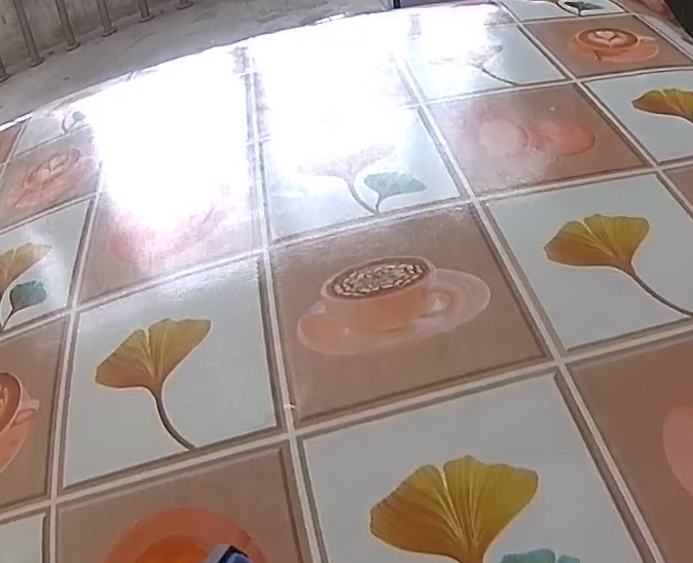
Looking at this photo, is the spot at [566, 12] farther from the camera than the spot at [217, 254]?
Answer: Yes
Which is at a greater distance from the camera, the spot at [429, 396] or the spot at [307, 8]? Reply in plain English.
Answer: The spot at [307, 8], by depth.
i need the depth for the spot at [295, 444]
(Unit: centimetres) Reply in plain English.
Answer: Close to 20.9 cm.
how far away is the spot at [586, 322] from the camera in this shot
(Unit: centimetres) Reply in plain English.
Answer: Around 22.4 cm.
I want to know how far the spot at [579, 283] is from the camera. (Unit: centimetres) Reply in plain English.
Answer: Roughly 23.9 cm.
